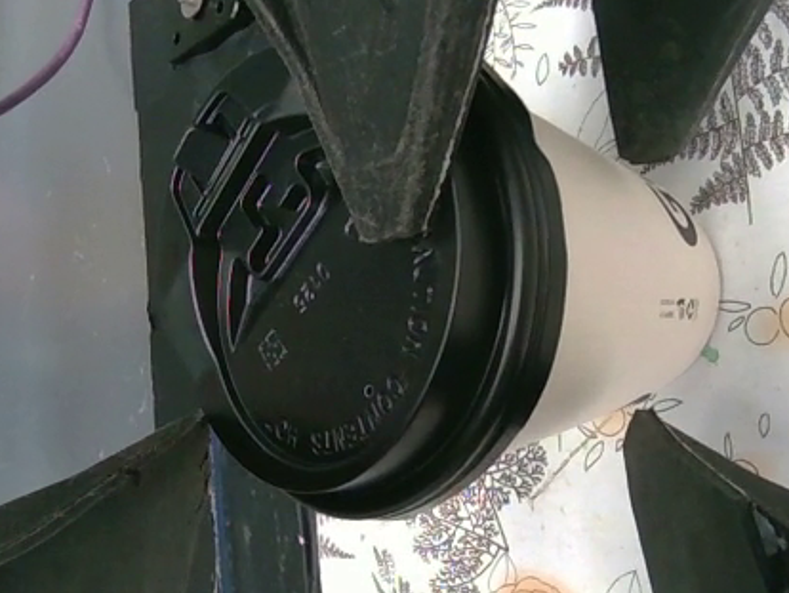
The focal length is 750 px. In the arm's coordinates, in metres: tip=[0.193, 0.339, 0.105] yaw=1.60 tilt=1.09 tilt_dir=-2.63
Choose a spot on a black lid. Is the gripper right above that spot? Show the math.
Black lid: pixel (384, 367)
Going straight down, the gripper lands at: (418, 434)
Error right in the image ~ 0.017 m (as if seen from straight overhead; perspective puts the point's pixel left of the landing spot)
Error up in the image ~ 0.013 m
Image right, in the arm's axes = (cos(yaw), sin(yaw)) = (cos(1.60), sin(1.60)) = (-0.029, 1.000)
Image up, in the arm's axes = (-sin(yaw), cos(yaw)) = (-1.000, -0.029)
Move = error right * image right + error up * image up = 0.017 * (-0.029, 1.000) + 0.013 * (-1.000, -0.029) = (-0.013, 0.017) m
New position = tip + move = (0.193, 0.339) + (-0.013, 0.017) = (0.180, 0.356) m
Length of the move = sqrt((-0.013)**2 + 0.017**2) = 0.021 m
Lined up (within 0.02 m)? 0.021 >= 0.02, so no
